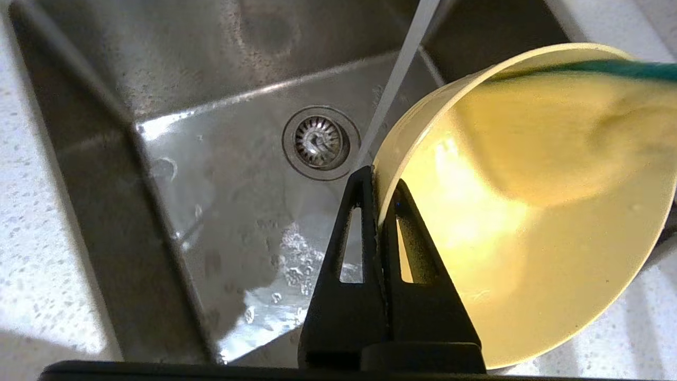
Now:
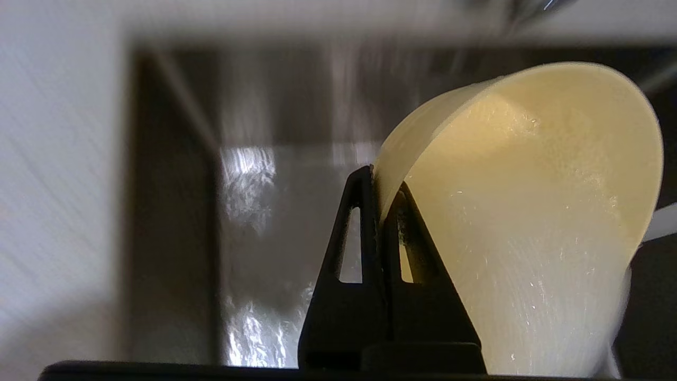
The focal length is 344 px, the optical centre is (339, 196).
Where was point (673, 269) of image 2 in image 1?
hidden
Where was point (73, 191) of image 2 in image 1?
out of view
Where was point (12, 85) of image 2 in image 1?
out of view
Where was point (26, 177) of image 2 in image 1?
out of view
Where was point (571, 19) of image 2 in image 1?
out of view
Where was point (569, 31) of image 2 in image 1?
out of view
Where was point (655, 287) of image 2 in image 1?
hidden
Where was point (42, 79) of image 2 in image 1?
out of view
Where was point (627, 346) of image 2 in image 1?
hidden
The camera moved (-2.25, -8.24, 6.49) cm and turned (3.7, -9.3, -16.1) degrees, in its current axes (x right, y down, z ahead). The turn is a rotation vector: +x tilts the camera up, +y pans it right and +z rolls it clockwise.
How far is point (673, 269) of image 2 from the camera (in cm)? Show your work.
Match in image 1: hidden, so can't triangulate
Depth by eye ≈ 36.1 cm
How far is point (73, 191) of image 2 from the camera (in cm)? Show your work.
Match in image 1: out of view, so can't triangulate
Depth by eye ≈ 20.6 cm
